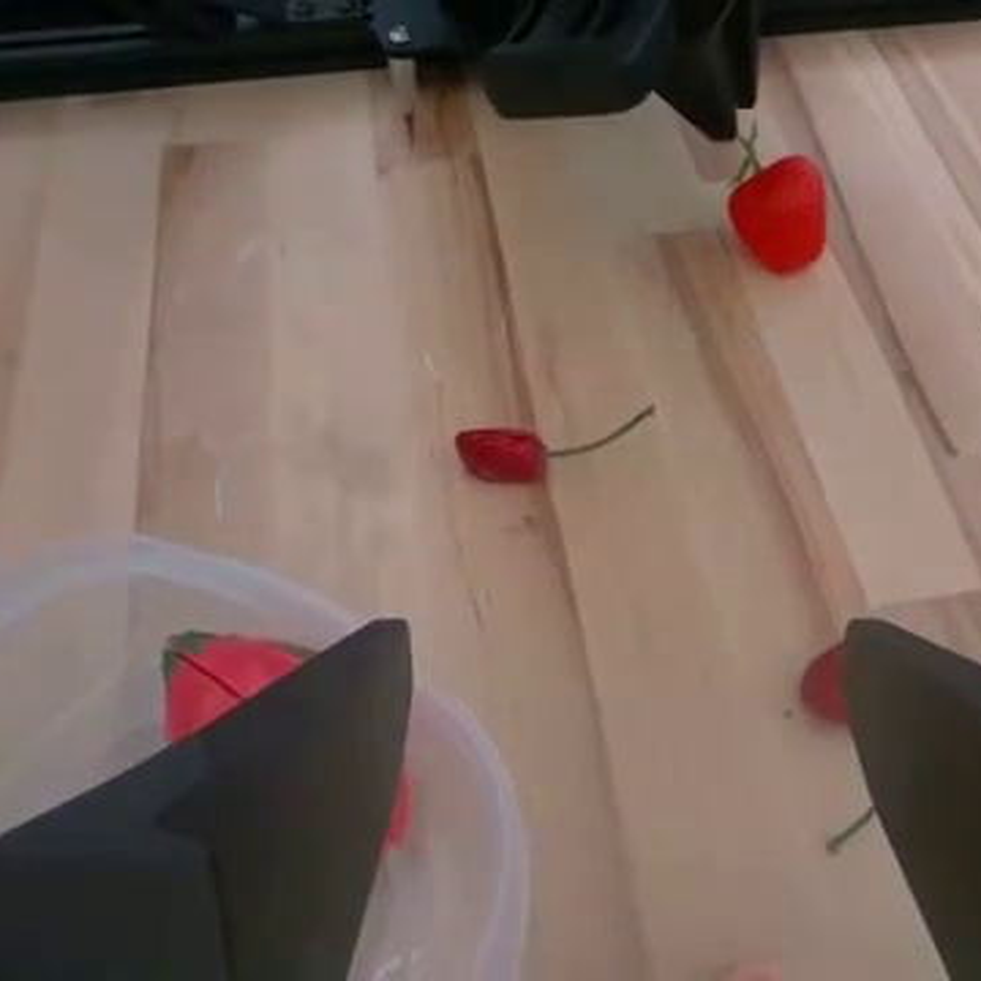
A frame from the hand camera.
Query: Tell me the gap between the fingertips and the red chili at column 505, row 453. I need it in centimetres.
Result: 19.2 cm.
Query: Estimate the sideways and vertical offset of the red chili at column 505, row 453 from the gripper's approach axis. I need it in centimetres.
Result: Left 2.9 cm, down 3.5 cm.
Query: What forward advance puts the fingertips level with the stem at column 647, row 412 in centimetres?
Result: 21.2 cm.
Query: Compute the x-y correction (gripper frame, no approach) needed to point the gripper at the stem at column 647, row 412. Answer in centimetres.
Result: Right 2.1 cm, down 2.8 cm.
